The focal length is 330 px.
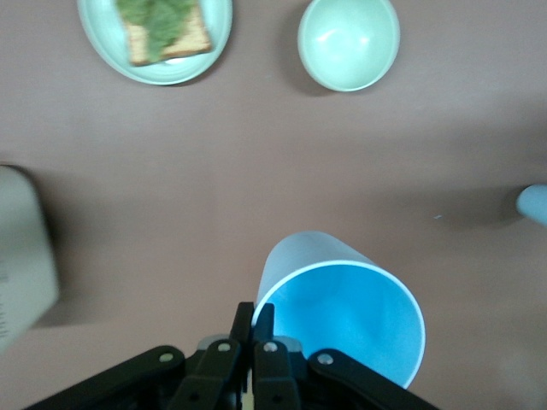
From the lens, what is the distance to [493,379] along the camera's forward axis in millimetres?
697

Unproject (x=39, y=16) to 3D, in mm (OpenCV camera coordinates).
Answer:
(-330, -269, 460)

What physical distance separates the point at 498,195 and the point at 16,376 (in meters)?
0.936

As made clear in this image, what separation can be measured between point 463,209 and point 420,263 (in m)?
0.123

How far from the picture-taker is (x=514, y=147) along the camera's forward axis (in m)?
0.562

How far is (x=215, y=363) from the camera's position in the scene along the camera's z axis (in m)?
0.107

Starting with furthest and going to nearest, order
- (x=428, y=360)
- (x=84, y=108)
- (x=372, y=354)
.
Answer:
(x=428, y=360) > (x=84, y=108) > (x=372, y=354)

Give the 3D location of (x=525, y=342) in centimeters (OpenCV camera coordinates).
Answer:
(51.3, 27.5, 67.6)

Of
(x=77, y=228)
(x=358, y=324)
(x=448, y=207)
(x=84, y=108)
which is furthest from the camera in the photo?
(x=448, y=207)

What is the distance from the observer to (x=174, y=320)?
603 millimetres

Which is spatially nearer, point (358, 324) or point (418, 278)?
point (358, 324)

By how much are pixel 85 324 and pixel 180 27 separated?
52.3 centimetres

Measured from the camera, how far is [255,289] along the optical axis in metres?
0.598

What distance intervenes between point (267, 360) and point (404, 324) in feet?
0.267

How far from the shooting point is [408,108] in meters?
0.532

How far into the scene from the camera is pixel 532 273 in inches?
24.95

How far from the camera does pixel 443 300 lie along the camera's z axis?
0.634 m

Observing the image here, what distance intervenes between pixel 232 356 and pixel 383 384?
0.161 feet

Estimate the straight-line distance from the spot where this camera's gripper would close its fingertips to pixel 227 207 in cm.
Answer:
40.1

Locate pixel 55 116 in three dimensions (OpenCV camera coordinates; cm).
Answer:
(-33.4, -13.9, 49.6)

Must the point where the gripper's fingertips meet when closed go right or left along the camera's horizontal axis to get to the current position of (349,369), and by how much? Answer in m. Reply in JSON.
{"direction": "right", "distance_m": 0.034}

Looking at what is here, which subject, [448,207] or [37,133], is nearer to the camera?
[37,133]

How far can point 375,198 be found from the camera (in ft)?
1.867

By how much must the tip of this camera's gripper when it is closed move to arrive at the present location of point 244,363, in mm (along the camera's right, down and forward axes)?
(-2, -3, -39)

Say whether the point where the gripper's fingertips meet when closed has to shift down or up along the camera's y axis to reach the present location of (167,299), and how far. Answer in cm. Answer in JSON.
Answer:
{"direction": "down", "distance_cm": 10.0}

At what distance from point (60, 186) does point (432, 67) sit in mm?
619

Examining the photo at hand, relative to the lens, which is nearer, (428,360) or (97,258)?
(97,258)
